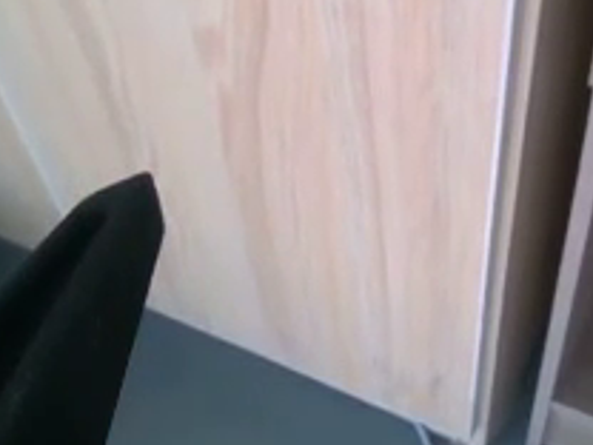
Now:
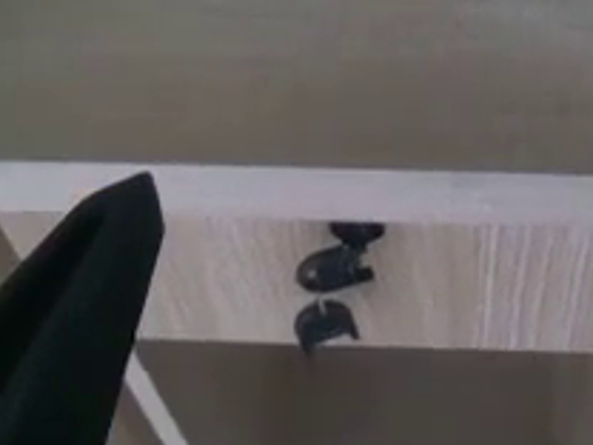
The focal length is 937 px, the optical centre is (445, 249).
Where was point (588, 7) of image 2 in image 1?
out of view
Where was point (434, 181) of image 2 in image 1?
out of view
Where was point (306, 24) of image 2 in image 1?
out of view
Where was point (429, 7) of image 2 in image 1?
out of view
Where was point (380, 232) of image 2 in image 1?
out of view
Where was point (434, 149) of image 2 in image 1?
out of view
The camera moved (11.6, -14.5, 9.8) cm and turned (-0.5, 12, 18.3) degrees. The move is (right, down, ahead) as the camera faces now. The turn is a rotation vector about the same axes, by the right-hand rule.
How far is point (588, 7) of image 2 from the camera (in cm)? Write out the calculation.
Same point in image 1: out of view, so can't triangulate
Estimated depth: about 37.1 cm
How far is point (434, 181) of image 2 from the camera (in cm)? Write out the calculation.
Same point in image 1: out of view, so can't triangulate
Estimated depth: about 32.2 cm
